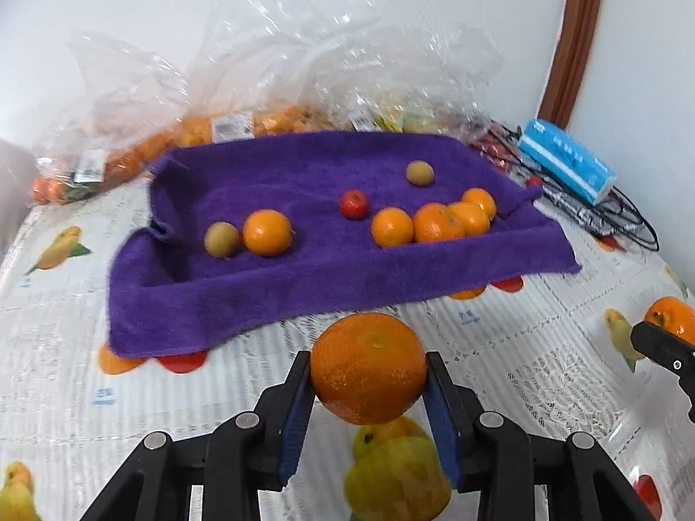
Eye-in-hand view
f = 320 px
Query: To avoid crossing, the arm entering from the image's left edge should take which object, the small red fruit at (354, 206) or the small round yellow-green fruit at (222, 239)? Return JSON.
Result: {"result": "the small round yellow-green fruit"}
Query: Which side of the orange at (368, 369) would I tap, left or right as seen in the image, to move it farther from the small round yellow-green fruit at (222, 239)? Return JSON.
Result: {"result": "left"}
Query: Sorting detections by x descending, would the purple towel at (176, 300) come after or before an object sitting exactly at the image centre? Return JSON.
Result: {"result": "after"}
